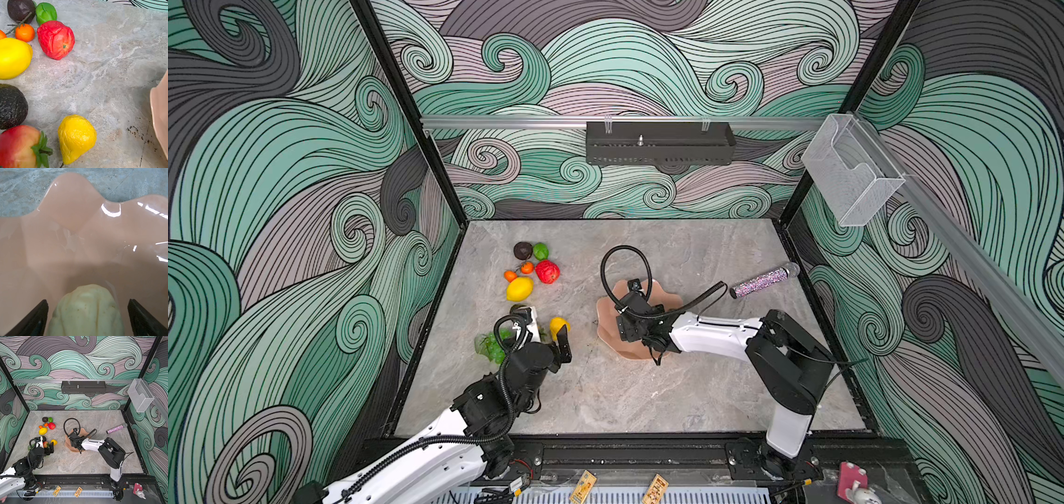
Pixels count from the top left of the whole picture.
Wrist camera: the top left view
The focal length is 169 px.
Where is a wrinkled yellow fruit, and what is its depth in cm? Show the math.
Position in the image: (76, 138)
Edges: (59, 142), (96, 133)
Size in the image = √((96 − 59)² + (142 − 133)²) = 38 px
Real size ≈ 5.2 cm
Depth = focal length × real size / size in the image = 169 × 5.2 / 38 = 23.1 cm
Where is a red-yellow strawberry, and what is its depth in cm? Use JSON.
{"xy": [14, 149], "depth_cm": 19.8}
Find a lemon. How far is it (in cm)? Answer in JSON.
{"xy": [7, 58], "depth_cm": 27.6}
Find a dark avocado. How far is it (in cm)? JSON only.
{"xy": [4, 106], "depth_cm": 22.4}
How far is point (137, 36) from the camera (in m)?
0.47
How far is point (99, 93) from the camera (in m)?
0.33
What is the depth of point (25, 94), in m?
0.30
